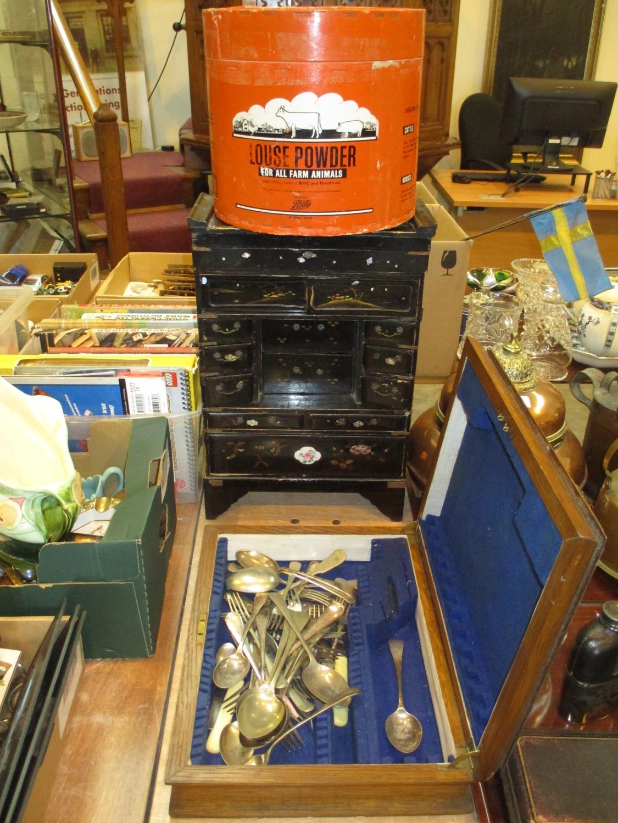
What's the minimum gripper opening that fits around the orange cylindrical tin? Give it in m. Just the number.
0.28

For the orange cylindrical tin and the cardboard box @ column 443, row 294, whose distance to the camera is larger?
cardboard box

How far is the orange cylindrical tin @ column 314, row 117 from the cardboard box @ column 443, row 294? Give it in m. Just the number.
0.87

